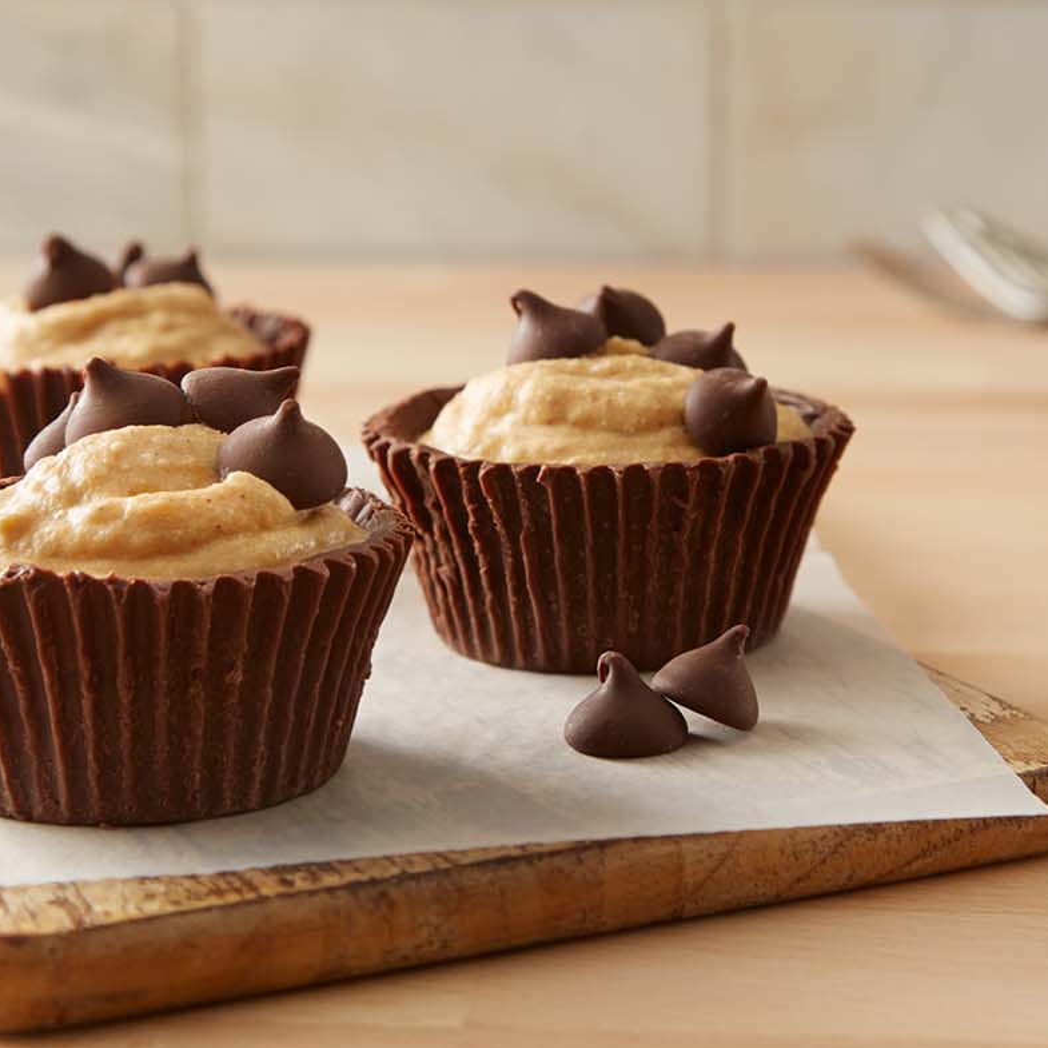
Seen from the camera, which is farther off, the wooden serving board at column 278, row 912 or the beige wall tile at column 455, row 127?

the beige wall tile

Depth estimate for the fluted chocolate cup at column 130, row 672, please.

roughly 21.6 inches

What's the camera depth reading for the white parchment paper at column 395, row 766?

roughly 22.5 inches

